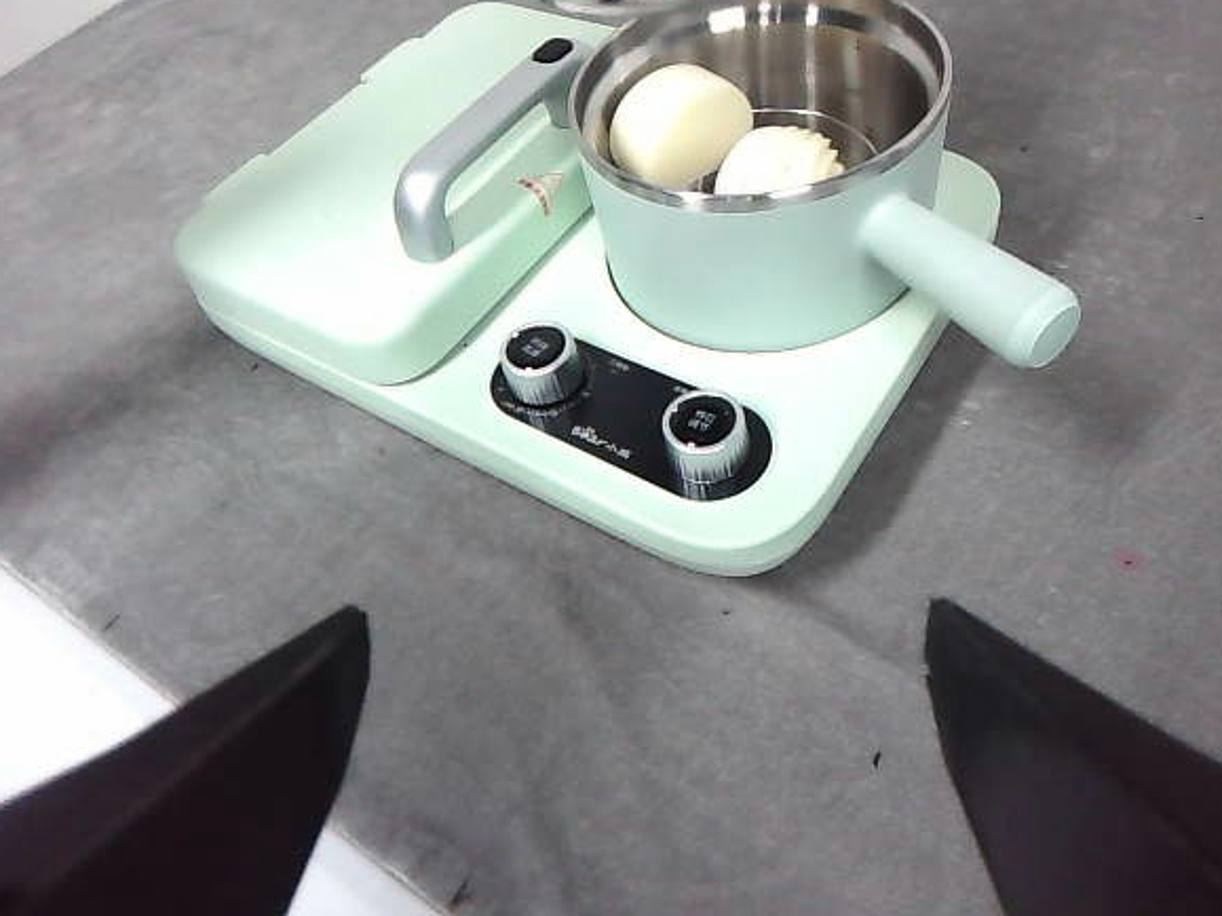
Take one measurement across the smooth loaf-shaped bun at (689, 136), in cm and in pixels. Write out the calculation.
Actual span ≈ 5.2 cm
Edge pixels: (632, 86), (721, 164)
Span in the image = √((721 - 632)² + (164 - 86)²) = 118 px
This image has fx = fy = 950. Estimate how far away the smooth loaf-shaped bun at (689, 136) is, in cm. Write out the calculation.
Depth = focal length × actual span / span in the image = 950 × 5.2 / 118 = 41.9 cm
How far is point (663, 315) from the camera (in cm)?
41.4
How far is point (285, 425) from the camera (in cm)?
50.0
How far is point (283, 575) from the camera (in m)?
0.441
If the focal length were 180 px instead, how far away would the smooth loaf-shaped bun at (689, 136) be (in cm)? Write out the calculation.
Depth = focal length × actual span / span in the image = 180 × 5.2 / 118 = 7.9 cm
